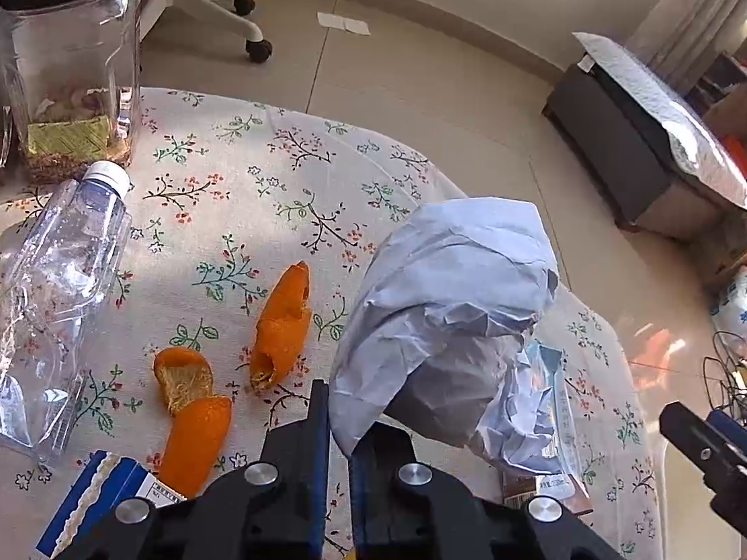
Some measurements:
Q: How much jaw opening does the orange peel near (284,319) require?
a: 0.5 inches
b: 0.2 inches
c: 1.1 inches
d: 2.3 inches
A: c
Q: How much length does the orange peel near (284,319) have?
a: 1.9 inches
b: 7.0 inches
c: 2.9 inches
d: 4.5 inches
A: c
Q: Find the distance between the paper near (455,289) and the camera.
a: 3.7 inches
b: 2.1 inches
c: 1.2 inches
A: a
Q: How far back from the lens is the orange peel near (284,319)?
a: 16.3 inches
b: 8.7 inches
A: b
